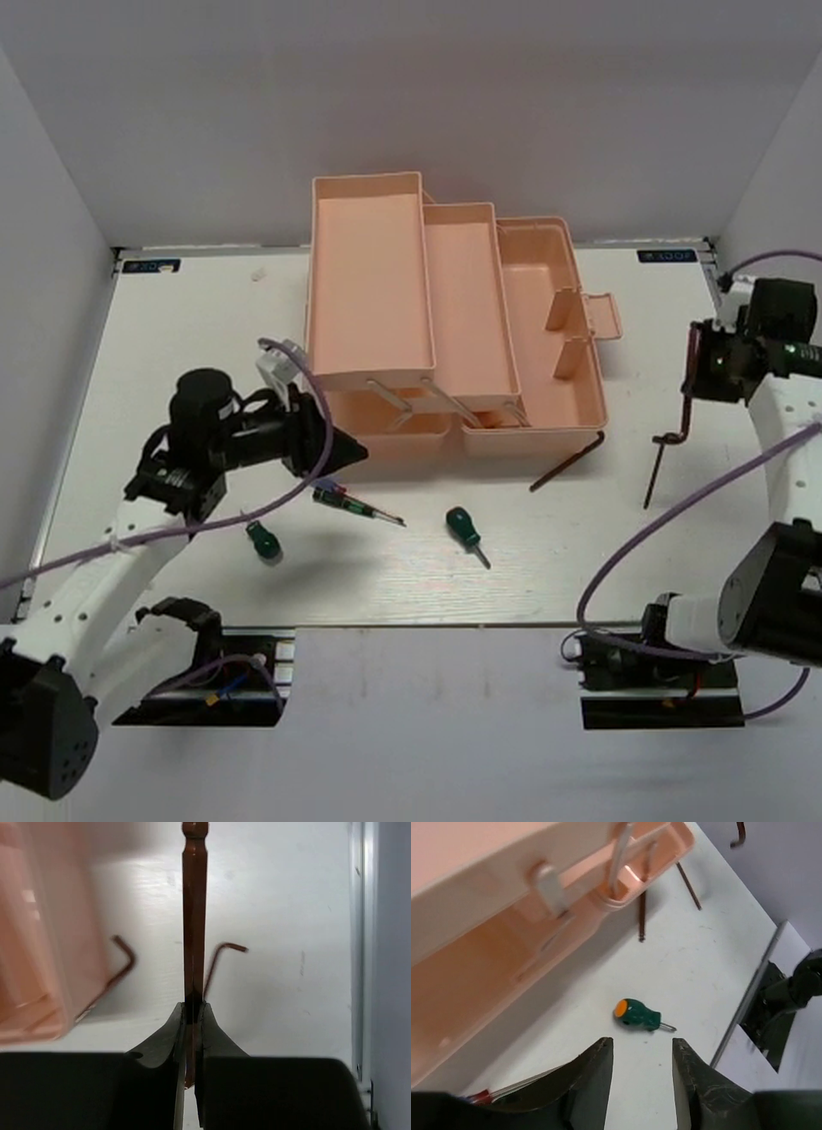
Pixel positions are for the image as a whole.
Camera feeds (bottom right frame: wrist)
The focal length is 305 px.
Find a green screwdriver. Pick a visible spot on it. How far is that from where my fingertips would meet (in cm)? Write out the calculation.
Where the fingertips would meet: pixel (641, 1044), depth ≈ 14.9 cm
Green screwdriver: pixel (637, 1015), depth ≈ 36.7 cm
Forward = object depth - fingertip depth = 36.7 - 14.9 = 21.8 cm
Right of the fingertips ≈ -1.3 cm
Down from the fingertips ≈ -1.1 cm
Total distance = √(forward² + right² + down²) = √(21.8² + (-1.3)² + (-1.1)²) = 21.9 cm
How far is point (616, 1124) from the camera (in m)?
0.34
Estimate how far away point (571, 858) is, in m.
0.16
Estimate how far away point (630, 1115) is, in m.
0.35
